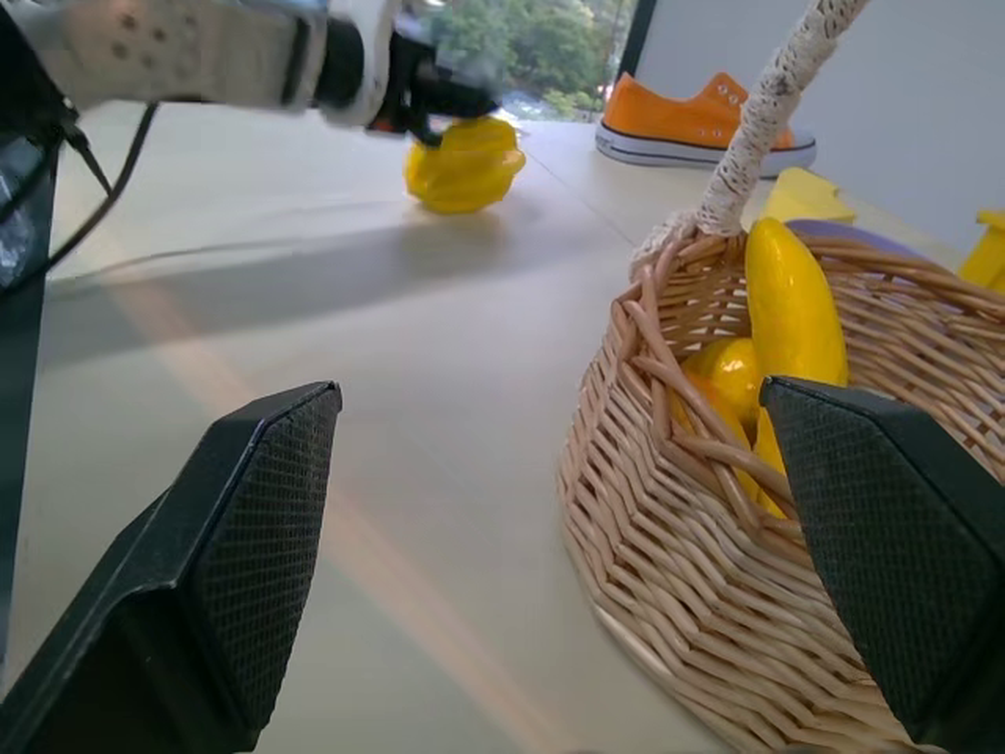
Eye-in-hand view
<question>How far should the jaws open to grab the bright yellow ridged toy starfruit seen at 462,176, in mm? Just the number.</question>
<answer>84</answer>
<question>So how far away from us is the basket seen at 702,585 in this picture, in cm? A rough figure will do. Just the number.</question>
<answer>17</answer>
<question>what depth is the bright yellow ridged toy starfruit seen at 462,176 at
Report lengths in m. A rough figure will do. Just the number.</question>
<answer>0.44</answer>
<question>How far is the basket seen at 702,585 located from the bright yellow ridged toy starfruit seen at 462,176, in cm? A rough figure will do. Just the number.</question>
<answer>34</answer>
